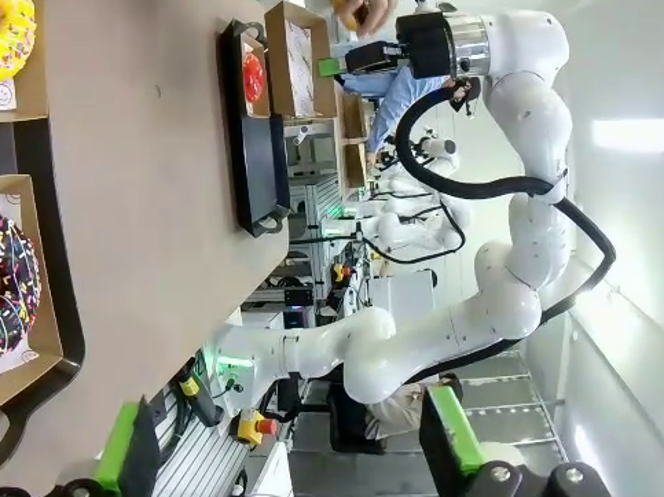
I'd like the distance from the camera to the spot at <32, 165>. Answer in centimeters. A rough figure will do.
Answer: 34
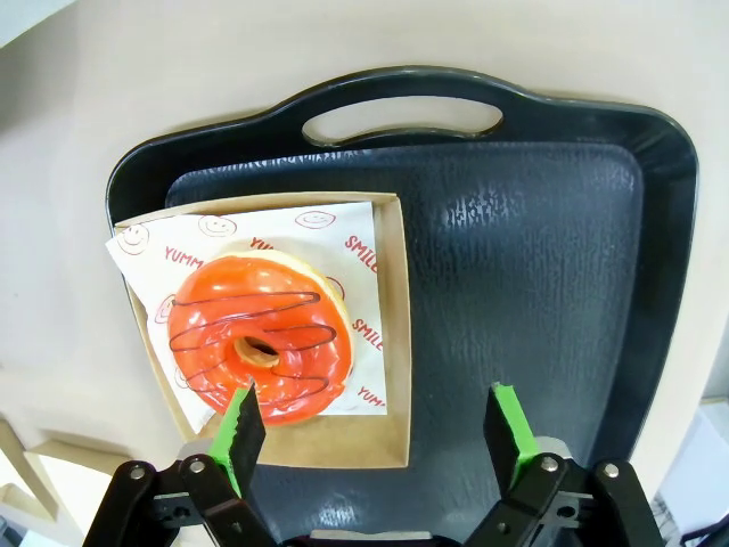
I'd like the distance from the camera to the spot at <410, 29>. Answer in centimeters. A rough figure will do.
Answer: 15
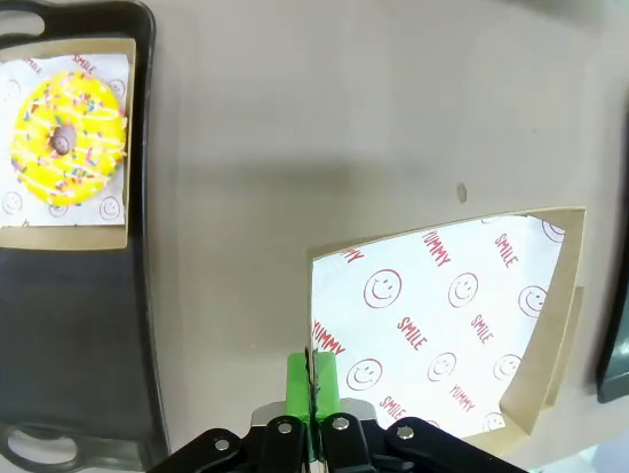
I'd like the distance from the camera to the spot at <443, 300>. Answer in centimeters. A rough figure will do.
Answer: 16
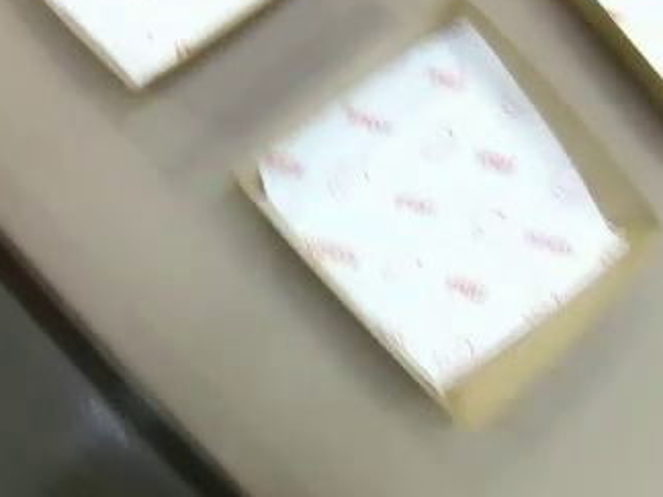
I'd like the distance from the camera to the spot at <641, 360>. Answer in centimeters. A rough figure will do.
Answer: 34
